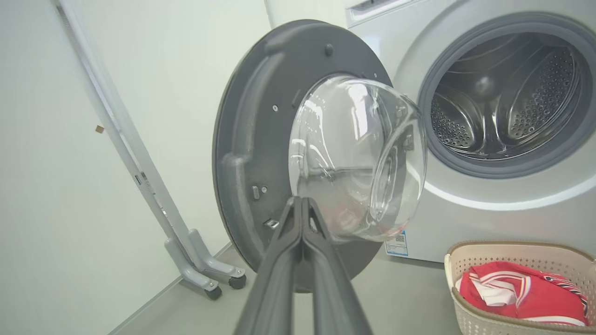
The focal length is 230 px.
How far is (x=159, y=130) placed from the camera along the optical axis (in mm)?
771

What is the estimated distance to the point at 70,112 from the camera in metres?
0.611

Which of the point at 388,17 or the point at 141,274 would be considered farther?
the point at 141,274

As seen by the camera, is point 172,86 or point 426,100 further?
point 172,86

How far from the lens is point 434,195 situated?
616mm

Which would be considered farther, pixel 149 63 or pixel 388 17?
pixel 149 63

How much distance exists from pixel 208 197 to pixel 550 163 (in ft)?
3.372

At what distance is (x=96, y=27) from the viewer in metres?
0.614

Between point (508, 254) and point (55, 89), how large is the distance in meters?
1.253

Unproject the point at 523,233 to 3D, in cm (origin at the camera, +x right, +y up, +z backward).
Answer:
(54.6, -13.9, -53.0)

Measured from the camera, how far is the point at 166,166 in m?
0.793

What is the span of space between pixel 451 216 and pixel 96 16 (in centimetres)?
113.8

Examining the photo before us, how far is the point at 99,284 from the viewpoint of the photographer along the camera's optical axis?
701 millimetres

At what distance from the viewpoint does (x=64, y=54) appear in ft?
1.906

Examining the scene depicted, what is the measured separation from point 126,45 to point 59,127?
0.306m

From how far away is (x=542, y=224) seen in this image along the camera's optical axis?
506 mm

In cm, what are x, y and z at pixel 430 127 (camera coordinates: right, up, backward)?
(31.6, 11.9, -54.4)

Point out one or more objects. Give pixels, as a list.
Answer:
- grey wheeled stand [204, 275]
